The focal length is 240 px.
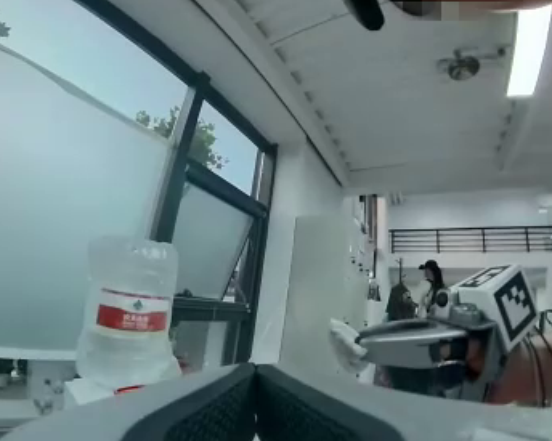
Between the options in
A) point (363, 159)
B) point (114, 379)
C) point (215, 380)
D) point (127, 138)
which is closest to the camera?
point (215, 380)

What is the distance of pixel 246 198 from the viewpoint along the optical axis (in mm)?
1873

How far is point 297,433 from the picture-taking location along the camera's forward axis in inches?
2.59

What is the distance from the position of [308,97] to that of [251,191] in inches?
39.41

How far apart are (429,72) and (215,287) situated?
7.678 feet

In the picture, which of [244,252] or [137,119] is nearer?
[137,119]

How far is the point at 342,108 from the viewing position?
7.092 feet

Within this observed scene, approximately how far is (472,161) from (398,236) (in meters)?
5.788

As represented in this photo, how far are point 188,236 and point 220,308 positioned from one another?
53.9cm

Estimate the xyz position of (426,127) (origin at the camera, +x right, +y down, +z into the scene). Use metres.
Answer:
(1.473, -0.933, 2.170)

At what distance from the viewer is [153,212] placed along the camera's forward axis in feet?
4.089

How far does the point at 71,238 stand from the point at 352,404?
1.248 metres

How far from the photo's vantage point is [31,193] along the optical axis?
28.77 inches

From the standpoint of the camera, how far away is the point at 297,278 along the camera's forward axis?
1.755 metres

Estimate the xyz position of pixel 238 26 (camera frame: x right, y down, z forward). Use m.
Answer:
(-0.206, -1.206, 1.294)

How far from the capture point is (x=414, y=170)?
2820 millimetres

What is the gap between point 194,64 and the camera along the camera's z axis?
1511 mm

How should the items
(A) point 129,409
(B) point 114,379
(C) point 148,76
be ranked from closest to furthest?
(A) point 129,409 < (B) point 114,379 < (C) point 148,76

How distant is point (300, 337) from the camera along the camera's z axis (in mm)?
1574

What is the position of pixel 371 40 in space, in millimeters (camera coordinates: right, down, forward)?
(678, -1262, 1476)

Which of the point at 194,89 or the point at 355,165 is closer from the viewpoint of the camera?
the point at 194,89

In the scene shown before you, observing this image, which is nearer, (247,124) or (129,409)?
(129,409)

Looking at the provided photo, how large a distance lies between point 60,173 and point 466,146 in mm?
3359
